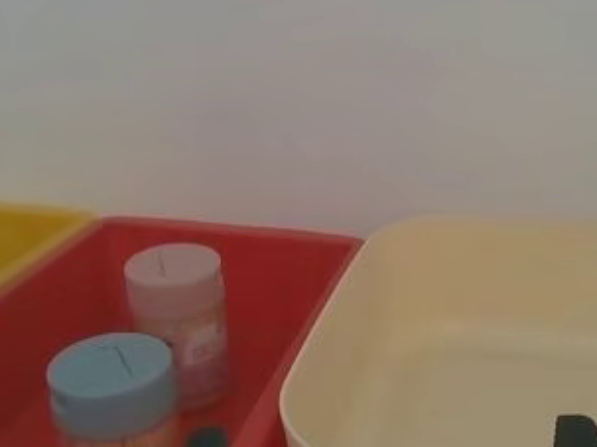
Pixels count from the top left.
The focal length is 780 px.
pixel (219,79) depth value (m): 0.53
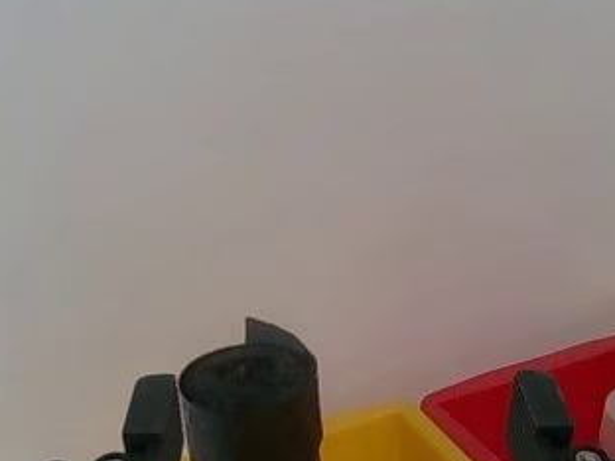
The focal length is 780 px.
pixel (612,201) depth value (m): 0.52
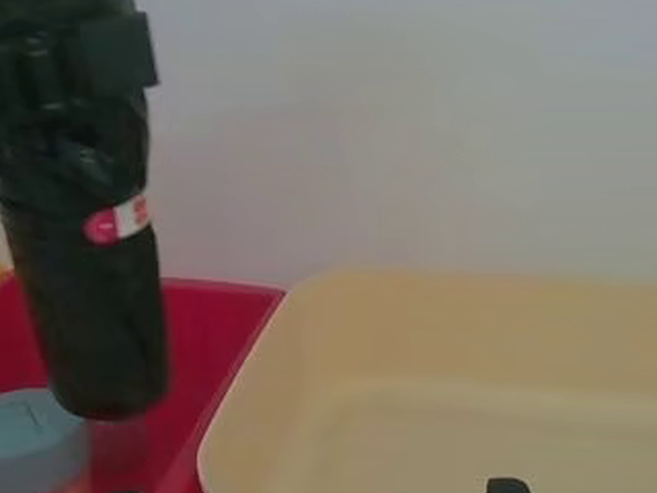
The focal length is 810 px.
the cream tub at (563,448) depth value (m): 0.43
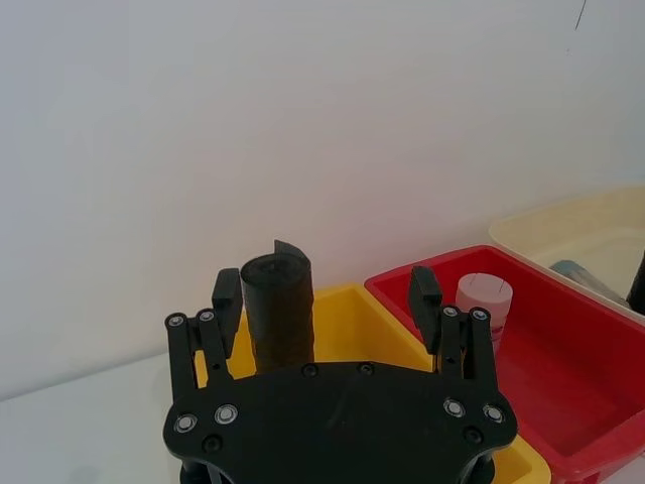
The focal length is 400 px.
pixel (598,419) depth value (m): 0.36
